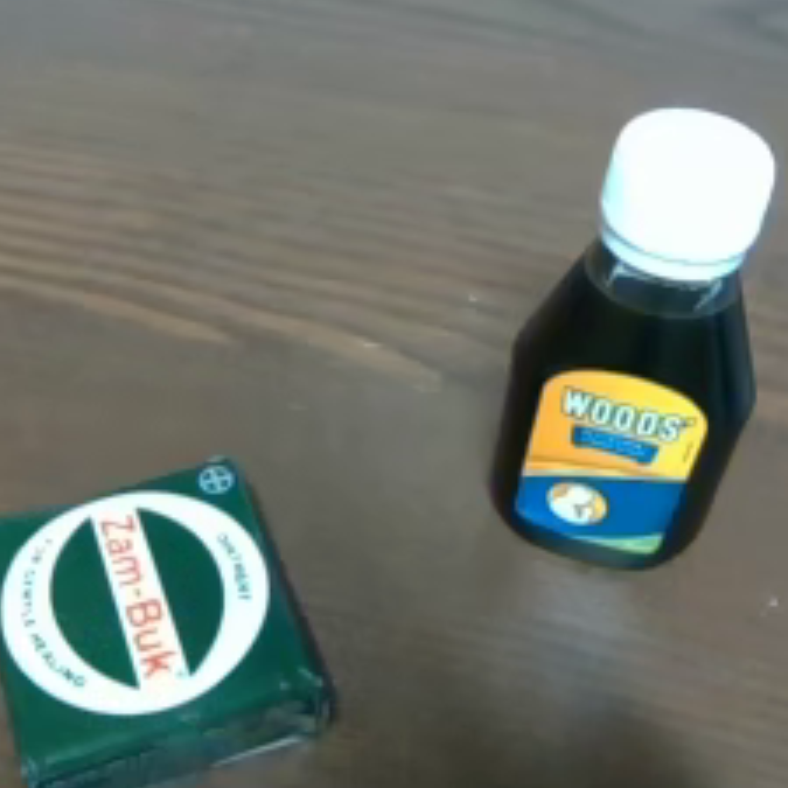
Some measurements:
If you set the dark bottle next to the white cap at pixel column 695, row 162 on a table, which would be smaller? Answer: the white cap
Which direction in the image, down or up, should the white cap at pixel column 695, row 162 be moved toward the dark bottle? Answer: down
